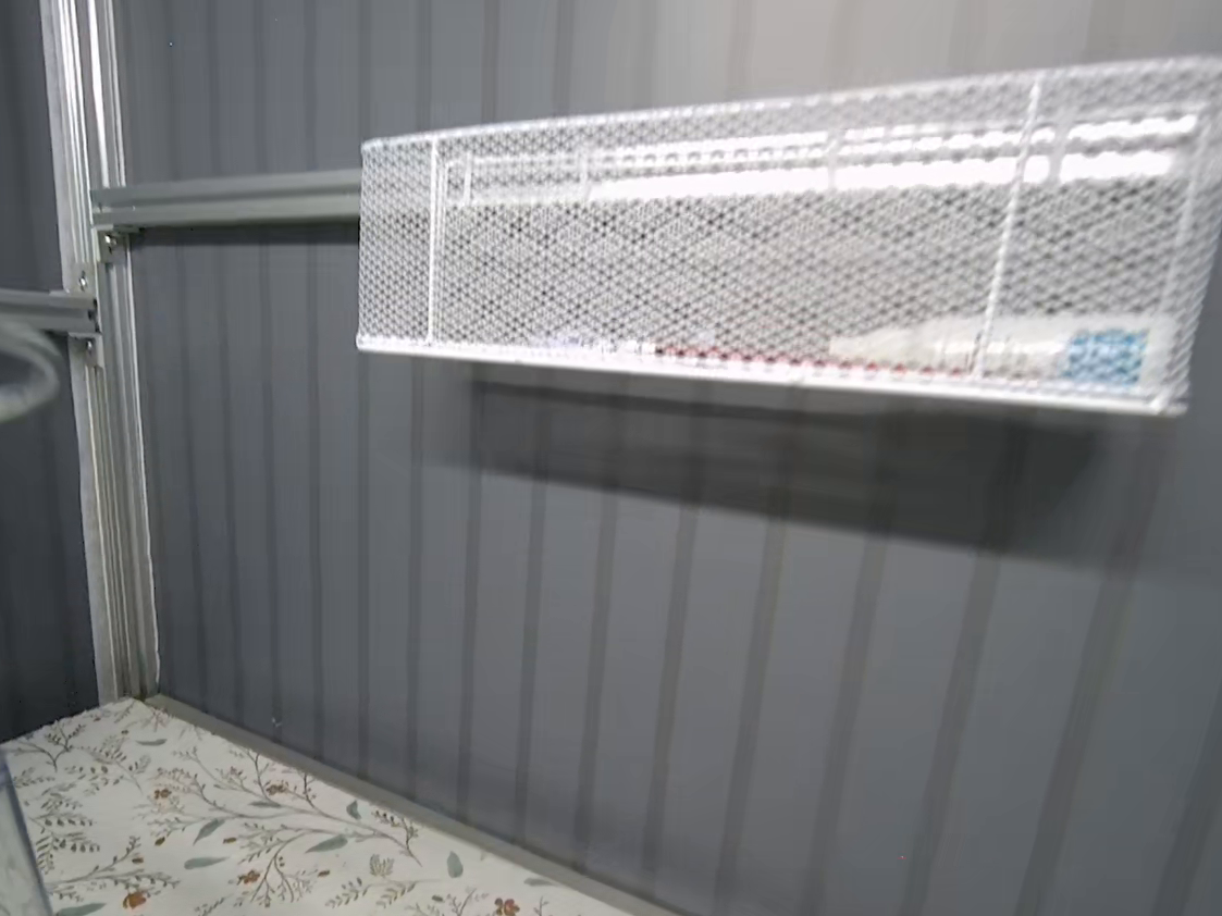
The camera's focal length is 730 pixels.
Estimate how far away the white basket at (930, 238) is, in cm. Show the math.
Physical size: about 37.9 cm
Edge pixels: (362, 217), (1218, 236)
Size in the image = sqrt((1218 - 362)^2 + (236 - 217)^2) = 856 px
Distance = focal length * physical size / size in the image = 730 * 37.9 / 856 = 32.3 cm
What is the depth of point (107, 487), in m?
0.767
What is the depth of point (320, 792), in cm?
63.5
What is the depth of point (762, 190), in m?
0.330
